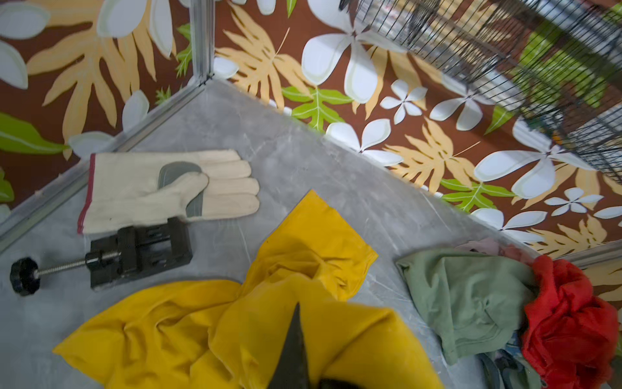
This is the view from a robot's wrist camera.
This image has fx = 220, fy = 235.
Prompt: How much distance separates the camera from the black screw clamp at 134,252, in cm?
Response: 27.9 cm

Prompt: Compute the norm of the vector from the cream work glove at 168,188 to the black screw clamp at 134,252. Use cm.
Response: 10.5 cm

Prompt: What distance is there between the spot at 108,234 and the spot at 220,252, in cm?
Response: 15.0 cm

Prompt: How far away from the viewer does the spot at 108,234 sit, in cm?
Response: 30.4 cm

